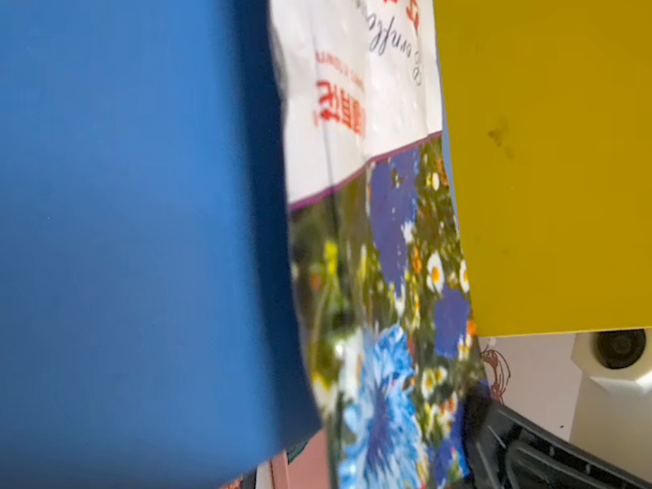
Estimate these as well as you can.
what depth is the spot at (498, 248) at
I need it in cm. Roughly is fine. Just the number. 22
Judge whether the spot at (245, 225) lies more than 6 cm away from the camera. yes
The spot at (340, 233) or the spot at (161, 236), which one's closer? spot at (161, 236)
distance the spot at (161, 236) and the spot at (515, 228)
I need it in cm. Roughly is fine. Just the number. 18
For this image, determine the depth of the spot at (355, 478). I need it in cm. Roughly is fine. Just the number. 9
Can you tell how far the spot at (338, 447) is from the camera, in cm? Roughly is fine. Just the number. 9
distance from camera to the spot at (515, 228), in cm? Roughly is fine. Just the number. 22
